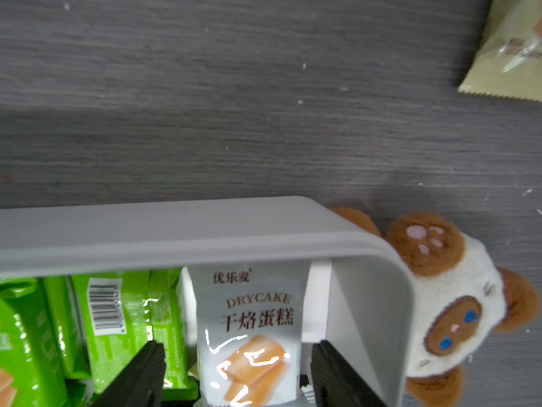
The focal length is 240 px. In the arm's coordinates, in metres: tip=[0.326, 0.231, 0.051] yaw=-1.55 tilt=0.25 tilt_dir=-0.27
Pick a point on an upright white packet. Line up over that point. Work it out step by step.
Upright white packet: pixel (249, 332)
Spot straight below the gripper: (246, 341)
Gap right in the image ≈ 0.002 m
Gap up in the image ≈ 0.004 m
Image right, in the arm's axes = (cos(yaw), sin(yaw)) = (cos(-1.55), sin(-1.55)) = (0.021, -1.000)
Image up, in the arm's axes = (-sin(yaw), cos(yaw)) = (1.000, 0.021)
Move = gap right · image right + gap up · image up = 0.002 · (0.021, -1.000) + 0.004 · (1.000, 0.021) = (0.004, -0.002) m
Goal = tip + move = (0.326, 0.231) + (0.004, -0.002) = (0.330, 0.229) m
Distance to move = √(0.004² + (-0.002)²) = 0.004 m
Lined up before the move (within 0.02 m)? 0.004 < 0.02, so yes
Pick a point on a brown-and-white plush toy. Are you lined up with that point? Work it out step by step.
Brown-and-white plush toy: pixel (449, 314)
Spot straight below the gripper: (246, 341)
Gap right in the image ≈ 0.090 m
Gap up in the image ≈ 0.008 m
Image right, in the arm's axes = (cos(yaw), sin(yaw)) = (cos(-1.55), sin(-1.55)) = (0.021, -1.000)
Image up, in the arm's axes = (-sin(yaw), cos(yaw)) = (1.000, 0.021)
Move = gap right · image right + gap up · image up = 0.090 · (0.021, -1.000) + 0.008 · (1.000, 0.021) = (0.010, -0.090) m
Goal = tip + move = (0.326, 0.231) + (0.010, -0.090) = (0.336, 0.141) m
Distance to move = √(0.010² + (-0.090)²) = 0.091 m
Lined up (within 0.02 m)? 0.091 ≥ 0.02, so no
